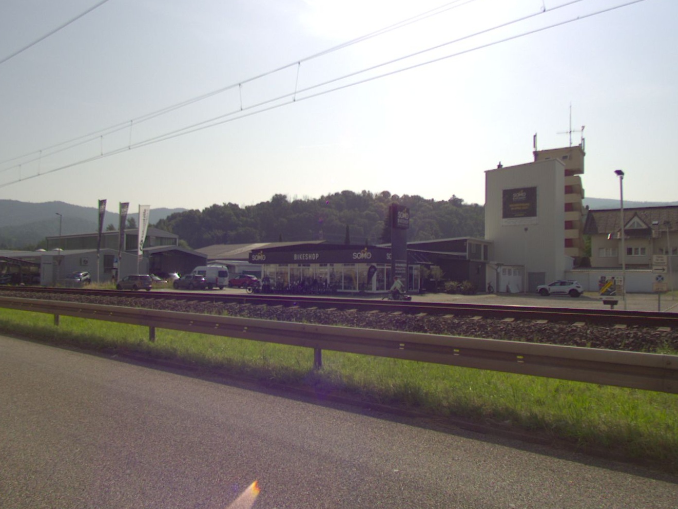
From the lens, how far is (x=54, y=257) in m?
63.9

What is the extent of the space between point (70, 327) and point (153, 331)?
242cm

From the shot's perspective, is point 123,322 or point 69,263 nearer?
point 123,322

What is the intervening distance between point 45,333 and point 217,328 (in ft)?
17.5

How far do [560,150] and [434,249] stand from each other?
120ft

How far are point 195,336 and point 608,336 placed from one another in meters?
7.16

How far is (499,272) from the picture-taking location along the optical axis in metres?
54.1

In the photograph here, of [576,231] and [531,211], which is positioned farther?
[576,231]

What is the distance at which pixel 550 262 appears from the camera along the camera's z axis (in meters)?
58.8

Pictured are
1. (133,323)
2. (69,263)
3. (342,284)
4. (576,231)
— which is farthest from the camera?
(576,231)

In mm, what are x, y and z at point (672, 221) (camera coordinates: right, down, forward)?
(45379, -4374, 73630)

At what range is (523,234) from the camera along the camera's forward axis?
60526 millimetres

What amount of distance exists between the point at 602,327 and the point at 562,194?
57.1m

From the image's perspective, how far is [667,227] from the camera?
72753 mm

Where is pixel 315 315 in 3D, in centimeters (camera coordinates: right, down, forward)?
(-56, 140, 1222)

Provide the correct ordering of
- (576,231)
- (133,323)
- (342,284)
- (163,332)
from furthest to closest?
(576,231)
(342,284)
(163,332)
(133,323)

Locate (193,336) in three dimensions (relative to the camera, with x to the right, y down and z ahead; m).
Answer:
(-2.86, 1.55, 9.83)

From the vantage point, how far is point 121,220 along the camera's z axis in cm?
5233

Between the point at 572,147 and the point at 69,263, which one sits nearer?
the point at 69,263

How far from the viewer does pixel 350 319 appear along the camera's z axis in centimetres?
1157

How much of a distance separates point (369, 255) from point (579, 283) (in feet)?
71.3

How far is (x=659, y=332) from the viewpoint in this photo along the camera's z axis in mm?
8283

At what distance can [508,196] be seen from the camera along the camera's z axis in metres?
61.6
